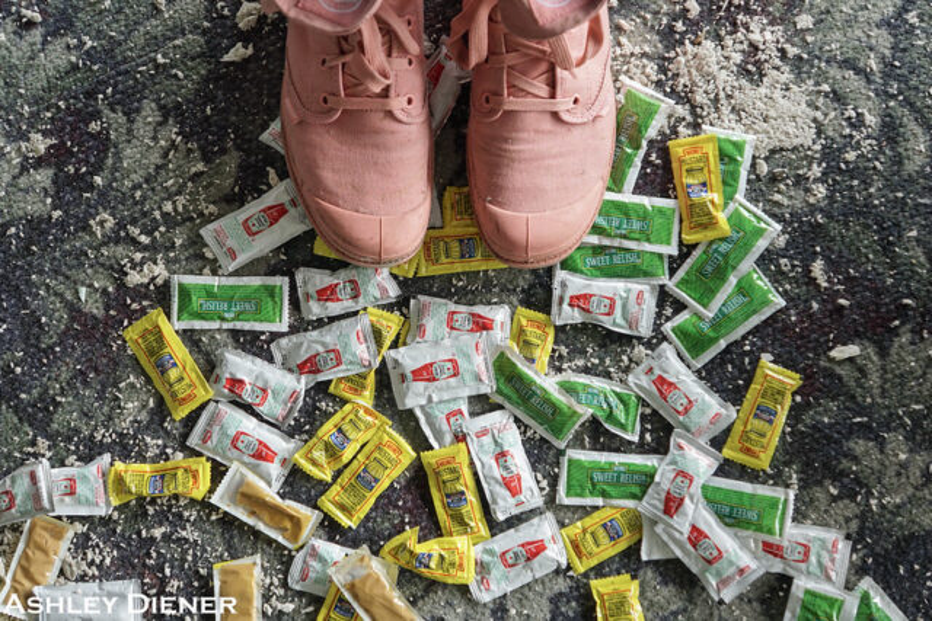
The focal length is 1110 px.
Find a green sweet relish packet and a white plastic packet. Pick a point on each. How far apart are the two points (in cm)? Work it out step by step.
Green sweet relish packet: pixel (724, 259), depth ≈ 77.0 cm
White plastic packet: pixel (804, 553), depth ≈ 75.9 cm
Gap in the image plane ≈ 20.8 cm
Depth gap = 77.0 − 75.9 = 1.1 cm
Total distance = √(gap in the image plane² + depth gap²) = √(20.8² + 1.1²) = 20.8 cm
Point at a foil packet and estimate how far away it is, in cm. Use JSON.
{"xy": [243, 442], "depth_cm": 76.8}
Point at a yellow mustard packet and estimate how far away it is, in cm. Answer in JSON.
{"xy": [168, 364], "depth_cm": 76.9}
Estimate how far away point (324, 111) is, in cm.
71.3
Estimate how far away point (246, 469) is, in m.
0.77
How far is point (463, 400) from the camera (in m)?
0.77
